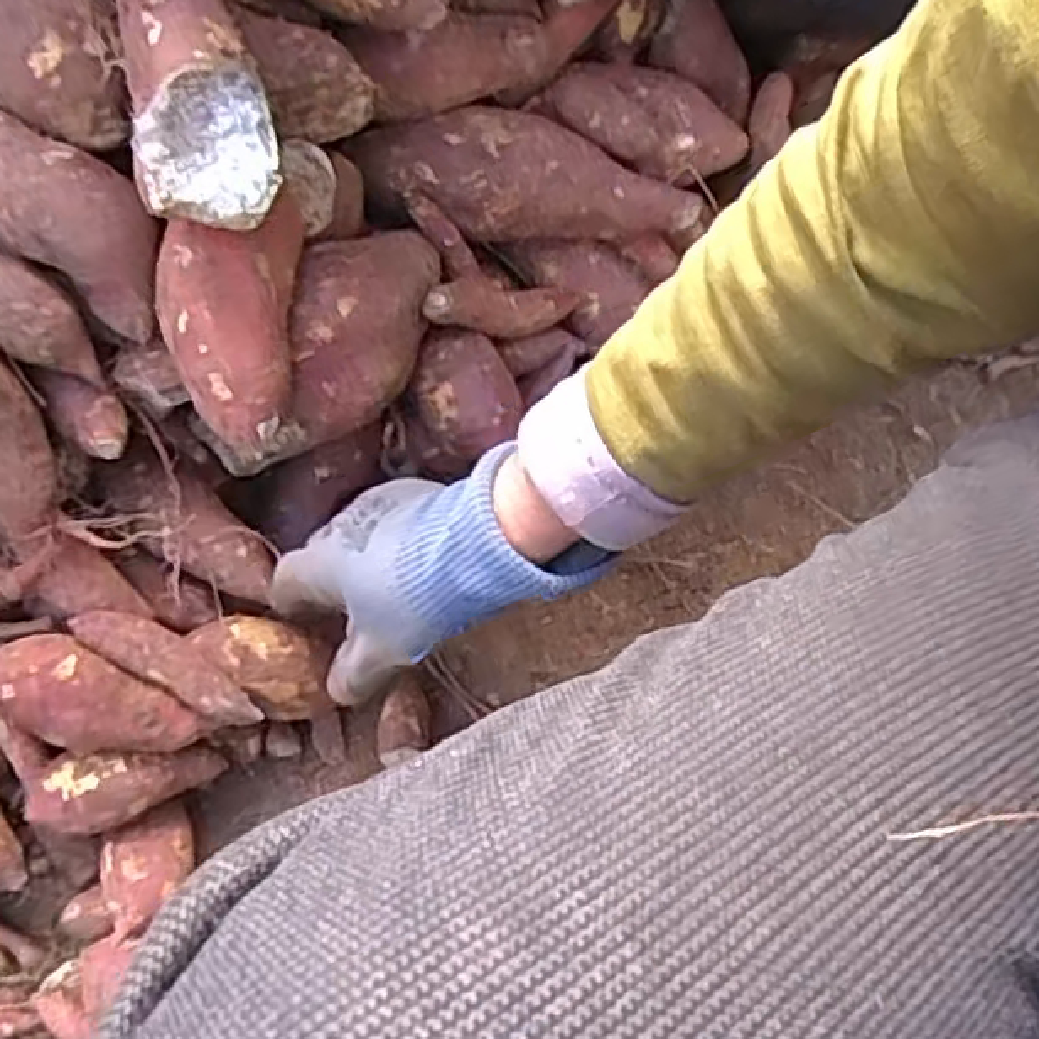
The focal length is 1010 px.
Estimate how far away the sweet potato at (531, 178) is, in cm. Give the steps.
Opposite edges: (370, 194), (698, 199)
True size ≈ 19.2 cm
Size in pixels = sqrt((698 - 370)^2 + (199 - 194)^2) = 328 px
Depth = focal length * true size / size in pixels = 1010 * 19.2 / 328 = 59.1 cm
